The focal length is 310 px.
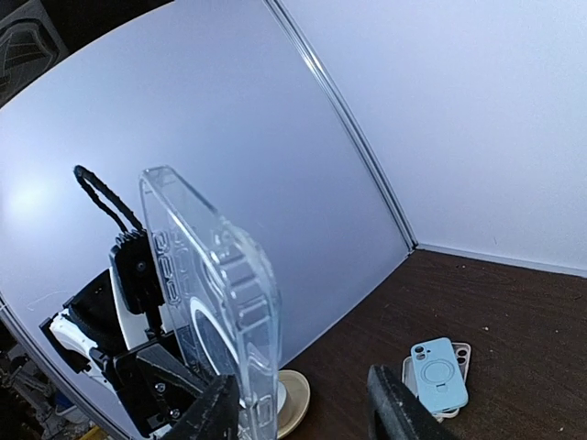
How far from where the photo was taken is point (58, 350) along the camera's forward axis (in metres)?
0.383

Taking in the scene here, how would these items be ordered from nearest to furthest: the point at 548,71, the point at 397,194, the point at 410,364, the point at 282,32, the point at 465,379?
the point at 548,71
the point at 465,379
the point at 410,364
the point at 282,32
the point at 397,194

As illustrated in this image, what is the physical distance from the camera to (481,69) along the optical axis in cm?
43.2

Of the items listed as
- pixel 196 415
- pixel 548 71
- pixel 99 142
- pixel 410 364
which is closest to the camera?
pixel 196 415

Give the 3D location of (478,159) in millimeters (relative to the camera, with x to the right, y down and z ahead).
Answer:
(366, -118, 553)

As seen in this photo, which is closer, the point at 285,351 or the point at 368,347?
the point at 368,347

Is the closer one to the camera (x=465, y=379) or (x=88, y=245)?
(x=465, y=379)

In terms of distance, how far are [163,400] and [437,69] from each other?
64.2 centimetres

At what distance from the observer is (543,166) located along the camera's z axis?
42.6 centimetres

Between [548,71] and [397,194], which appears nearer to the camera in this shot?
[548,71]

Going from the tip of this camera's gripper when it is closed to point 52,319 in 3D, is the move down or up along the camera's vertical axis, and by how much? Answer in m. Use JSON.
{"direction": "down", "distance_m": 0.110}

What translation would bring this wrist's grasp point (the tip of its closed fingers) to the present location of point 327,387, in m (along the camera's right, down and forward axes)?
(0.060, 0.299, 0.491)

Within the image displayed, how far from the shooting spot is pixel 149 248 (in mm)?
191

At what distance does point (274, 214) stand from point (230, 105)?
0.288 metres

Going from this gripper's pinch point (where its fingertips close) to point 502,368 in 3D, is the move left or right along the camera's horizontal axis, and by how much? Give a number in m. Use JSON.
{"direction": "right", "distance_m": 0.332}

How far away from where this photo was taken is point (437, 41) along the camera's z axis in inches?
18.55

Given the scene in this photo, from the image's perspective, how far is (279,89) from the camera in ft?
2.473

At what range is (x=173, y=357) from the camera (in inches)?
6.64

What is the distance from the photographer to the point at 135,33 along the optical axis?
1.940 feet

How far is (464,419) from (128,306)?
47.4 cm

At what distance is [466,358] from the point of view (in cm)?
44.8

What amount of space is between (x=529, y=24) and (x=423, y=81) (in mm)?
265

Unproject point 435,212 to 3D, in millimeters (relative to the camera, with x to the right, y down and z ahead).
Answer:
(360, -16, 765)

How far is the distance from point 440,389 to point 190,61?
33.22 inches

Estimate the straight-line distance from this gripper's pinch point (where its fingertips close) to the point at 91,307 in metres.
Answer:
0.232

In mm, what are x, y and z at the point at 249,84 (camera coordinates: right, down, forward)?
(-122, -332, 721)

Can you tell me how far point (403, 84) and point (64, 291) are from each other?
0.885 meters
